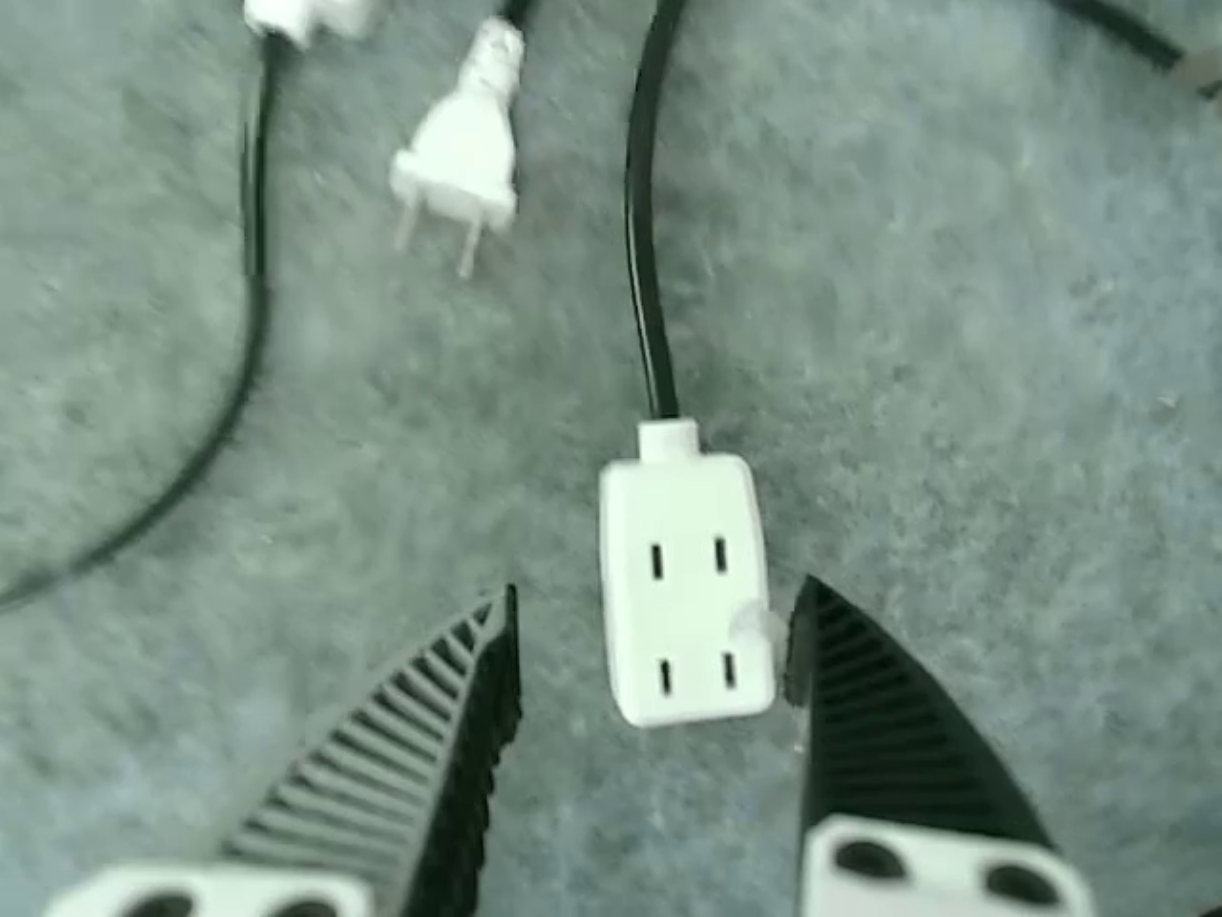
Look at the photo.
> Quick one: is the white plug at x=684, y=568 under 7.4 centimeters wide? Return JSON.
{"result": true}
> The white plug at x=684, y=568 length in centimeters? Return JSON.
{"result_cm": 5.6}
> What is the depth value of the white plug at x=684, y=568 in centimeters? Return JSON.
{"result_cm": 15.8}
